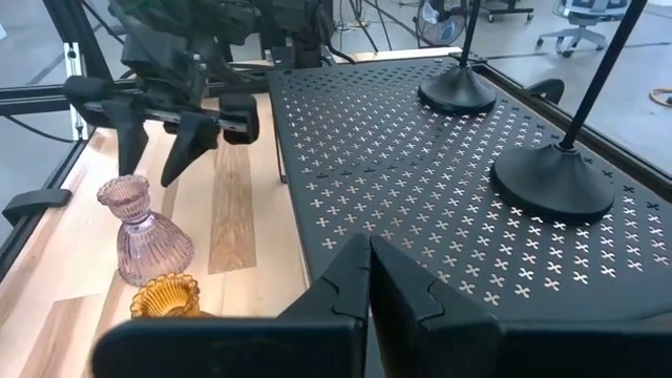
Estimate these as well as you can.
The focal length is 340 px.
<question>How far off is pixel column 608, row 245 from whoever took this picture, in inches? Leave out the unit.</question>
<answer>7</answer>
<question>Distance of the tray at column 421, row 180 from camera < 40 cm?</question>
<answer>yep</answer>
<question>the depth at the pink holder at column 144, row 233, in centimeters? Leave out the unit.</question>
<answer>30</answer>
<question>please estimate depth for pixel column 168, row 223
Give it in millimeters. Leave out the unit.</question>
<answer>328</answer>
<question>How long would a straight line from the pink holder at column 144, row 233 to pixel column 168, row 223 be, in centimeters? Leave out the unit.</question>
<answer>3</answer>
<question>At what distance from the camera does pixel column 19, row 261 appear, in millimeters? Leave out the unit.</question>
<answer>333</answer>
